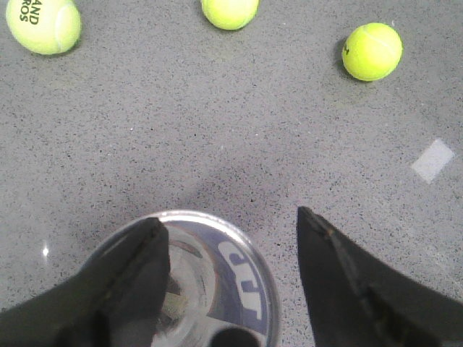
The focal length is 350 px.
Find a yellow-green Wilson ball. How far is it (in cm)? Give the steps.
Location: (228, 14)
Edges: (205, 15), (255, 15)
Apparent size = 255 - 205 = 50 px
Physical size ≈ 5.8 cm
Distance = focal length · physical size / apparent size = 350 · 5.8 / 50 = 40.6 cm
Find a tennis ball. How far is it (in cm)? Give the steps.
Location: (372, 50)
Edges: (347, 39), (397, 64)
Apparent size = √((397 - 347)² + (64 - 39)²) = 56 px
Physical size ≈ 6.2 cm
Distance = focal length · physical size / apparent size = 350 · 6.2 / 56 = 38.8 cm
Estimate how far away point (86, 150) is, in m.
0.354
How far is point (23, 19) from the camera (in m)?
0.337
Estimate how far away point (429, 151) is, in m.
0.419
